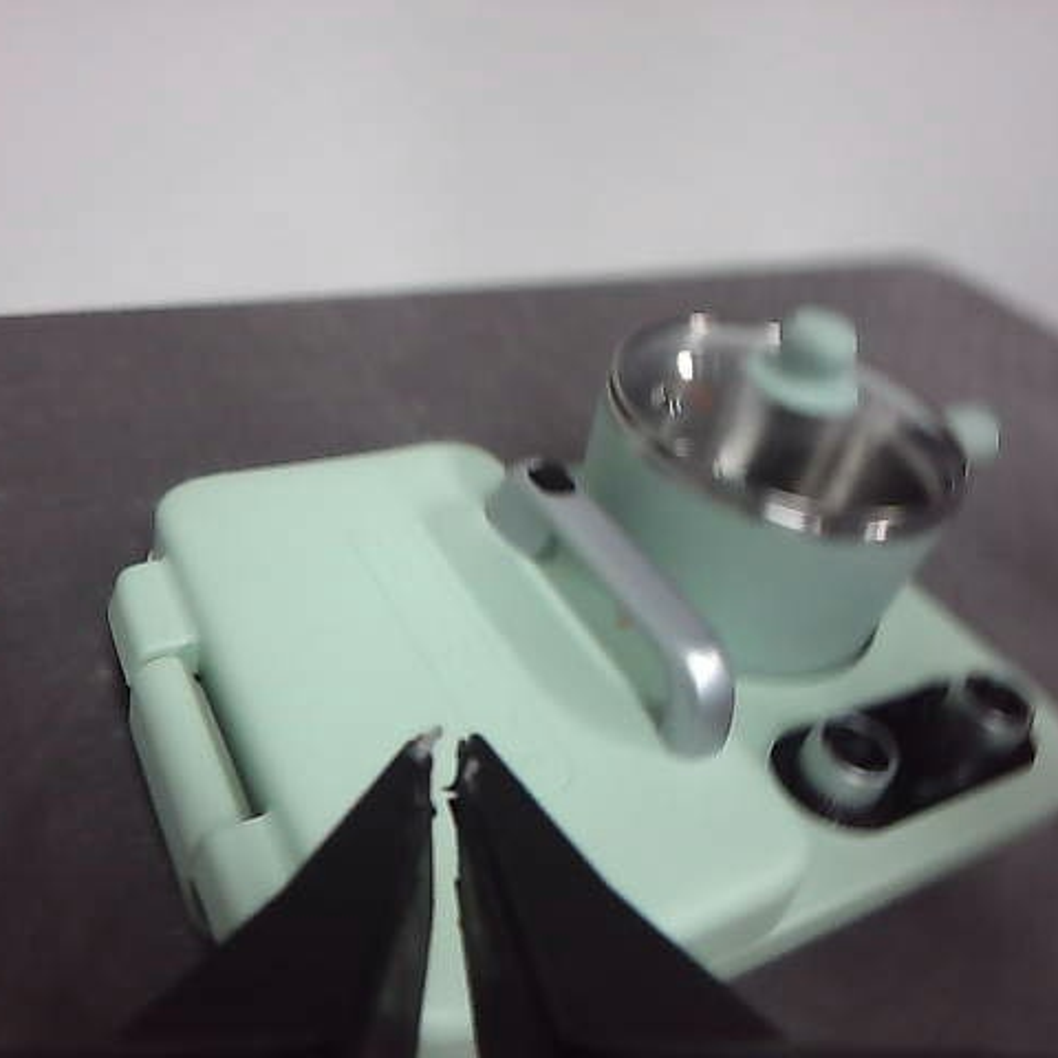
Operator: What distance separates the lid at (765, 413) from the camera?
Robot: Approximately 43.4 cm.
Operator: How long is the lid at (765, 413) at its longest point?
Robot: It comes to about 16.0 cm.
